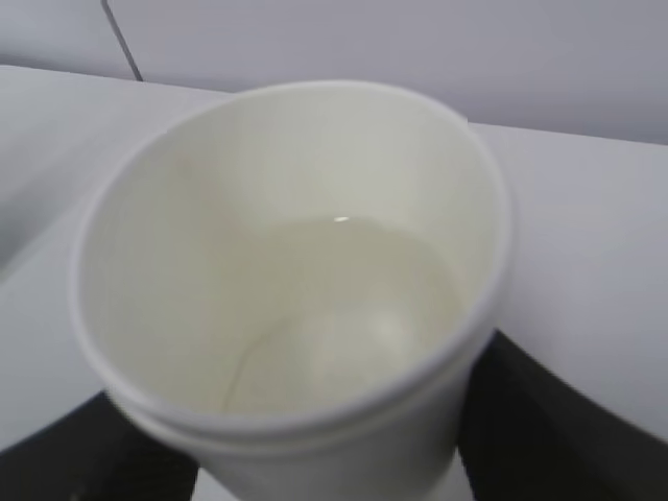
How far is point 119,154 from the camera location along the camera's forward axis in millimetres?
332

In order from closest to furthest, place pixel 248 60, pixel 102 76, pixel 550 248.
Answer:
pixel 550 248, pixel 248 60, pixel 102 76

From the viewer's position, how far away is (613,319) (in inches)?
7.26

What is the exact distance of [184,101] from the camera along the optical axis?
36.8cm

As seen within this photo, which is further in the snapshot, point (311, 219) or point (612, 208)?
point (612, 208)

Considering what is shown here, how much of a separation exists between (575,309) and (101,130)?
1.048ft

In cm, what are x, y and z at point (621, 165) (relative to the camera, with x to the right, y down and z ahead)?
(13.2, -3.1, 23.9)

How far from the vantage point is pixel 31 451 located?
0.069 metres

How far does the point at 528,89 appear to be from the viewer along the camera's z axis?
27.3cm

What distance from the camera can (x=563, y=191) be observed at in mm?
234

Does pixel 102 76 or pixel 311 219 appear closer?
pixel 311 219

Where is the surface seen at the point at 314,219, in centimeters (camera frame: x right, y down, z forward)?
(-0.6, -0.3, 13.5)

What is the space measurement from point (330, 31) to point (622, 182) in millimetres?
179

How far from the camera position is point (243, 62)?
355 mm

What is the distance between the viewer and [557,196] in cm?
23.3

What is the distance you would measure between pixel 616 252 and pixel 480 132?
102 mm

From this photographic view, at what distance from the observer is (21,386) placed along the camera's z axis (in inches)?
8.42

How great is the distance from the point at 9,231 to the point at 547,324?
28.5 cm

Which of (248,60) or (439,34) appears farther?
(248,60)

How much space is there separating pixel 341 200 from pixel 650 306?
129 millimetres

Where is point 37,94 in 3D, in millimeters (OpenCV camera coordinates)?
(-246, -113, 425)

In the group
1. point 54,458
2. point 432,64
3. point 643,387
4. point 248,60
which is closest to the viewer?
point 54,458

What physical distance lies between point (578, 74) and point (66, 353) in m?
0.271
